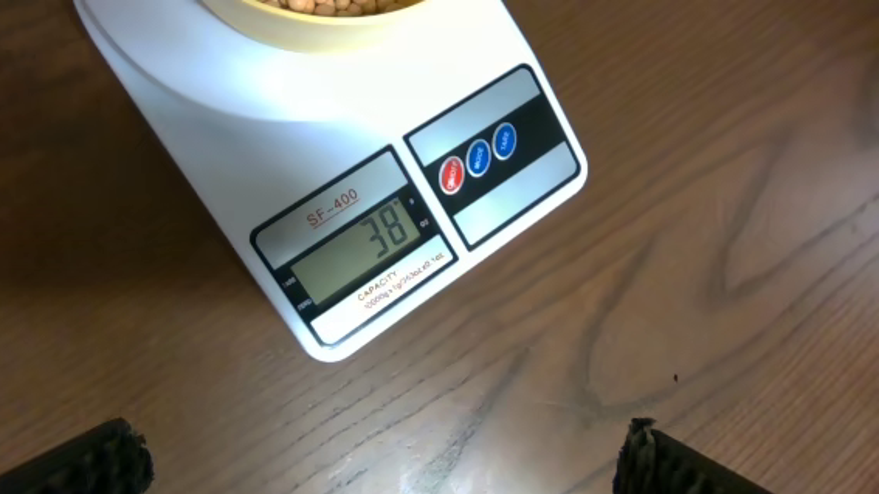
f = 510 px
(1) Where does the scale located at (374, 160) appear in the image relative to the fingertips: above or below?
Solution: above
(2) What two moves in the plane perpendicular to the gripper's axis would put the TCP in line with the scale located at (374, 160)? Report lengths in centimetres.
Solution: left: 0.5 and up: 2.7
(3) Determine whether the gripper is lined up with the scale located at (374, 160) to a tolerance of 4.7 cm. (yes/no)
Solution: yes
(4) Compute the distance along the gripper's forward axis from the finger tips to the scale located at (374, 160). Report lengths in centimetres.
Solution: 12.6
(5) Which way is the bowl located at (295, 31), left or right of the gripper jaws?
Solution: left
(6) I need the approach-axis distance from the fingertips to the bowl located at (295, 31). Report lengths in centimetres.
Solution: 9.1
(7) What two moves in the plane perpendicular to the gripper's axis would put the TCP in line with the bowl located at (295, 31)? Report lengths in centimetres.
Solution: left: 2.6 and up: 7.3
